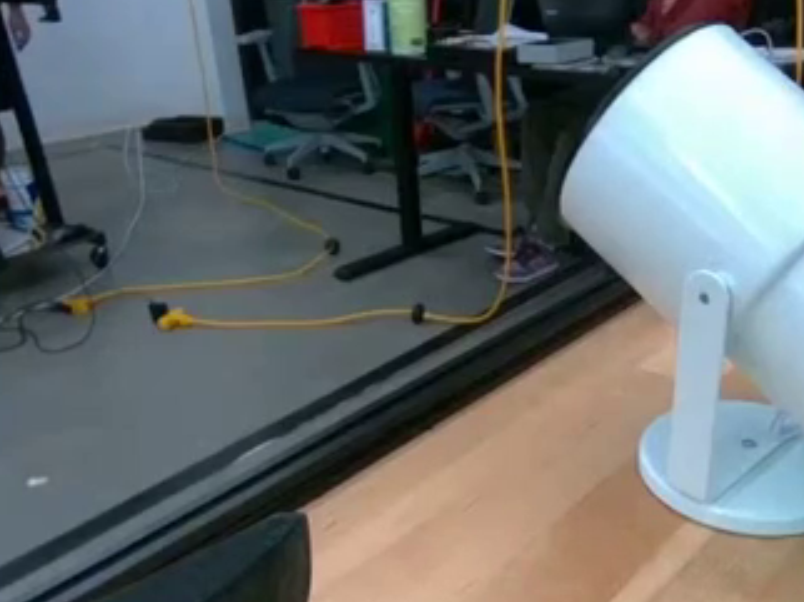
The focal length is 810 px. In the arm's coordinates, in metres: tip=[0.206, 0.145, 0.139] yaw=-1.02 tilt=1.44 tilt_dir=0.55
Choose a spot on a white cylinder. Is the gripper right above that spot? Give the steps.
White cylinder: pixel (720, 181)
Spot straight below the gripper: below the picture
Error right in the picture ≈ 0.068 m
Error up in the picture ≈ 0.220 m
Picture right, in the arm's axes = (cos(yaw), sin(yaw)) = (cos(-1.02), sin(-1.02)) = (0.523, -0.852)
Picture up, in the arm's axes = (-sin(yaw), cos(yaw)) = (0.852, 0.523)
Move = error right * picture right + error up * picture up = 0.068 * (0.523, -0.852) + 0.220 * (0.852, 0.523) = (0.223, 0.057) m
Target = tip + move = (0.206, 0.145) + (0.223, 0.057) = (0.429, 0.202) m
Distance to move = sqrt(0.223^2 + 0.057^2) = 0.230 m
Lined up (within 0.02 m)? 0.230 >= 0.02, so no
